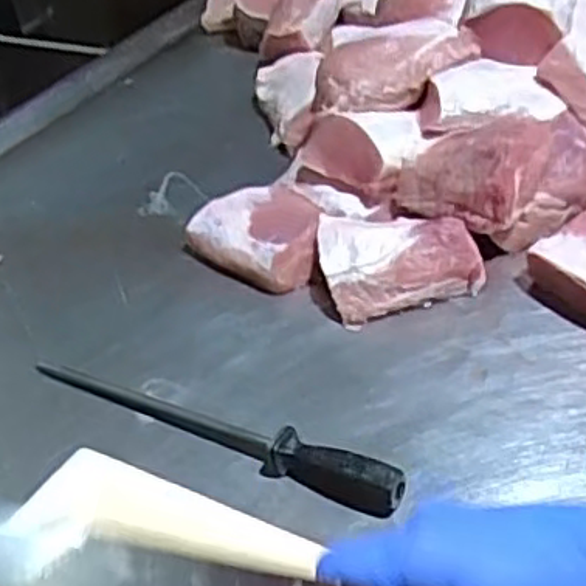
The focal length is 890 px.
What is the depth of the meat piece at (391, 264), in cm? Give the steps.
Opposite edges: (319, 270), (486, 272)
Actual span: about 17.7 cm
Span in the image = sqrt((486 - 319)^2 + (272 - 270)^2) = 167 px
Depth = focal length * actual span / span in the image = 890 * 17.7 / 167 = 94.3 cm
